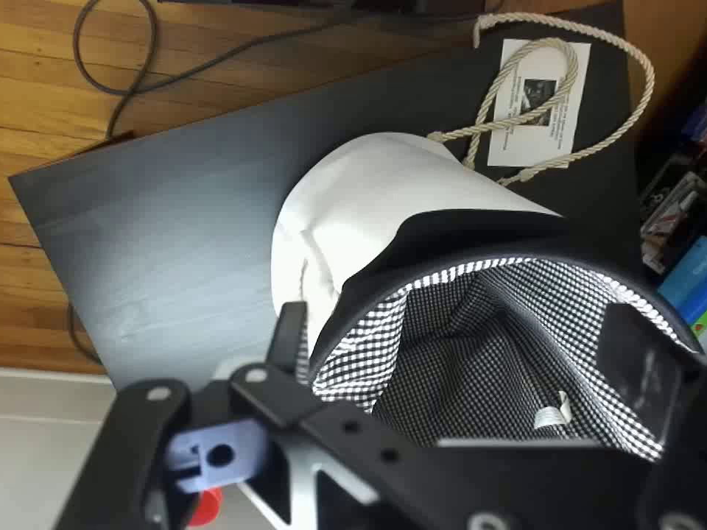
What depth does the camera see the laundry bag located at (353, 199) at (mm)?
About 558 millimeters
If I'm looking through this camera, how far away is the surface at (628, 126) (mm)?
About 815 millimeters
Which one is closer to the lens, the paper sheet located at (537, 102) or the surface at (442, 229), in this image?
The surface at (442, 229)
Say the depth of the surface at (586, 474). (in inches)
About 3.5 inches
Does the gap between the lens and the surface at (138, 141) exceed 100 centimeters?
No
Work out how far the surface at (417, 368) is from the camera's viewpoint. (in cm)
About 82.9 centimeters
